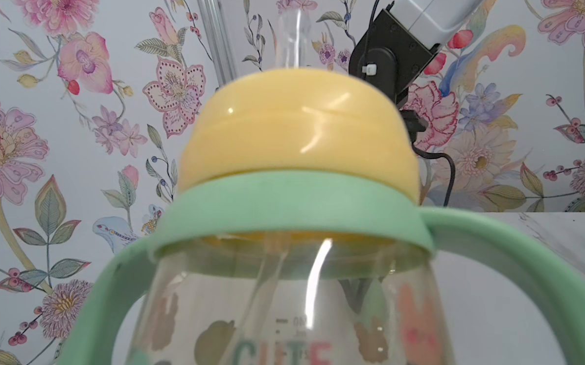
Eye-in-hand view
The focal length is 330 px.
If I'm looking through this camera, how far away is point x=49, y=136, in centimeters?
51.7 cm
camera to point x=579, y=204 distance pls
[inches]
21.5 in
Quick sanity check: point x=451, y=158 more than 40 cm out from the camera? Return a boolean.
True
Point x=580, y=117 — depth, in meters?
0.513 m
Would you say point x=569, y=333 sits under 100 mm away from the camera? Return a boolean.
True
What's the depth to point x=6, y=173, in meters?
0.468 m
